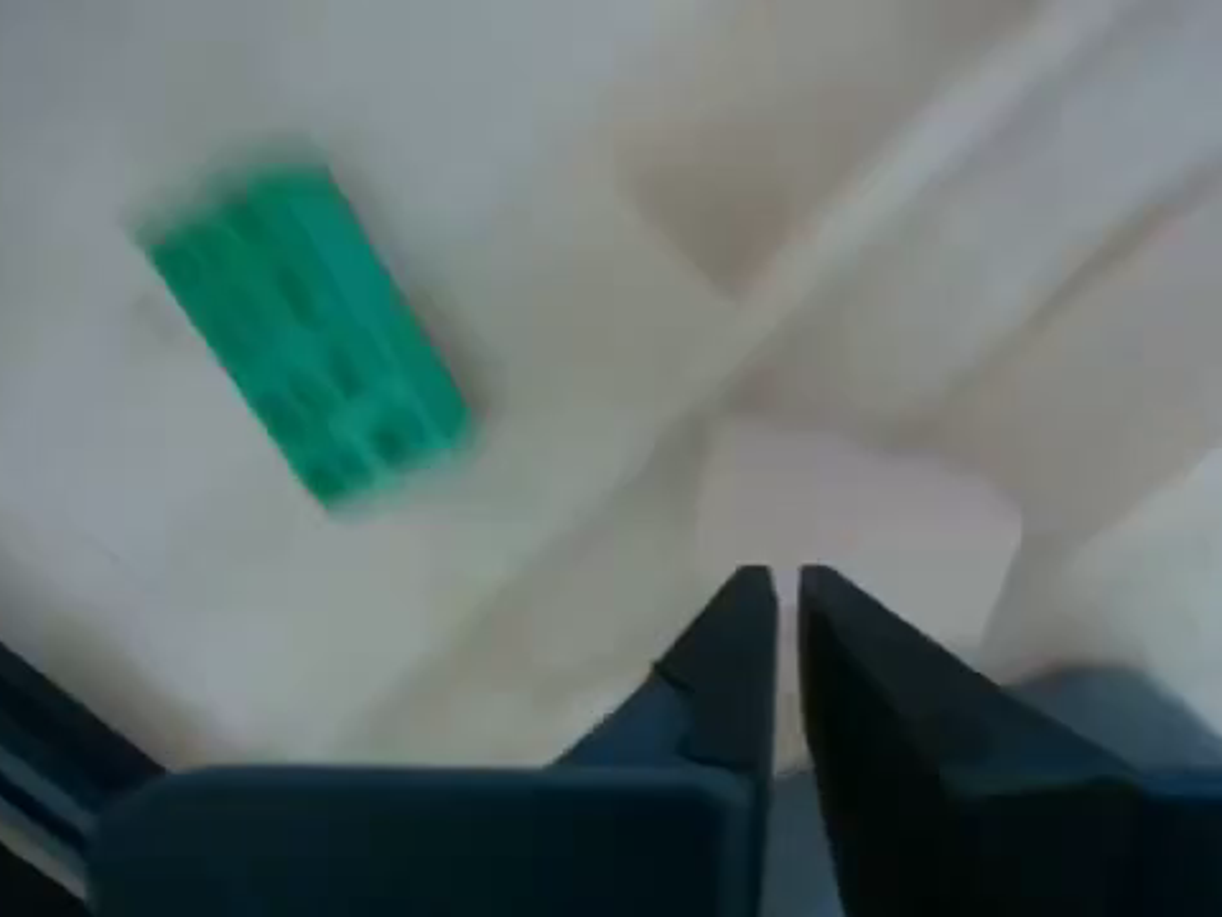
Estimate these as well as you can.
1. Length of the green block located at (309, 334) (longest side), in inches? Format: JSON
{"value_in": 3.0}
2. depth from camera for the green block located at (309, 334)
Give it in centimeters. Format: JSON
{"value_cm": 17.5}
